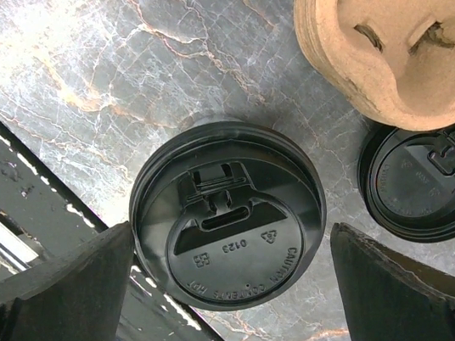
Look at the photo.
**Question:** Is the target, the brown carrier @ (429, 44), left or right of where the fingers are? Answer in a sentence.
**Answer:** To bring the tool in line with the brown carrier @ (429, 44), nudge it right.

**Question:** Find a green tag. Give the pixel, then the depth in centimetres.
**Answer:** I don't see any green tag in this image.

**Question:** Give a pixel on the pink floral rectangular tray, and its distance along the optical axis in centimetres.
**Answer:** This image doesn't seem to have a pink floral rectangular tray in it.

